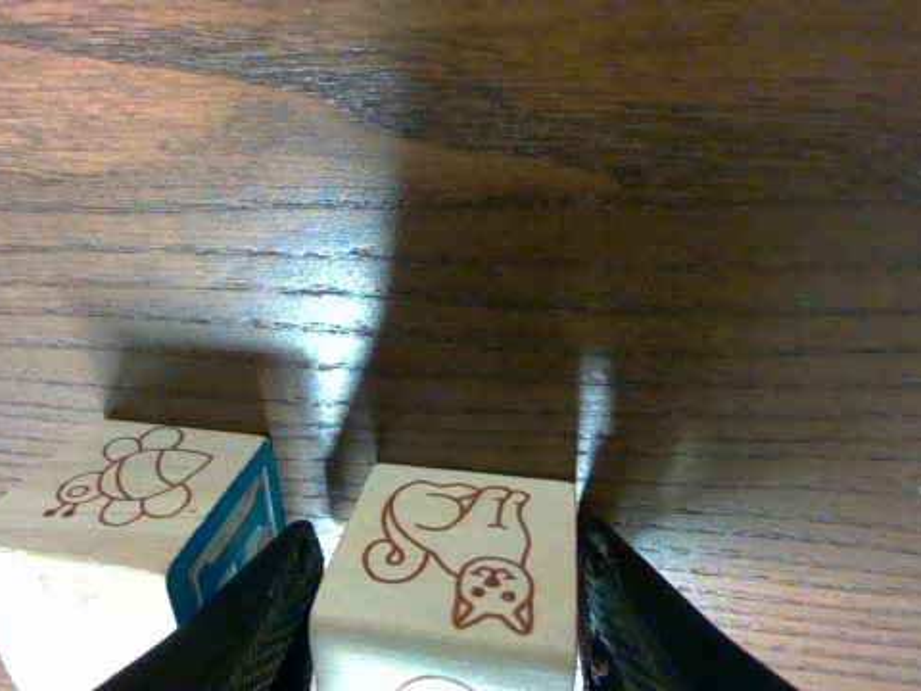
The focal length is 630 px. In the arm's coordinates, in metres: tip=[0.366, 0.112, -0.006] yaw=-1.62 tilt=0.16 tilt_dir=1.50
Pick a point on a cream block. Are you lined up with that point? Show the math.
Cream block: pixel (448, 595)
Where the gripper would land: (441, 539)
Error right in the image ≈ 0.004 m
Error up in the image ≈ 0.013 m, after correcting for the viewing angle (in raw pixels, the point is below the landing spot)
Image right, in the arm's axes = (cos(yaw), sin(yaw)) = (cos(-1.62), sin(-1.62)) = (-0.049, -0.999)
Image up, in the arm's axes = (-sin(yaw), cos(yaw)) = (0.999, -0.049)
Move = error right × image right + error up × image up = 0.004 × (-0.049, -0.999) + 0.013 × (0.999, -0.049) = (0.013, -0.005) m
Goal = tip + move = (0.366, 0.112) + (0.013, -0.005) = (0.379, 0.107) m
Distance to move = √(0.013² + (-0.005)²) = 0.014 m
Lined up (within 0.02 m)? 0.014 < 0.02, so yes
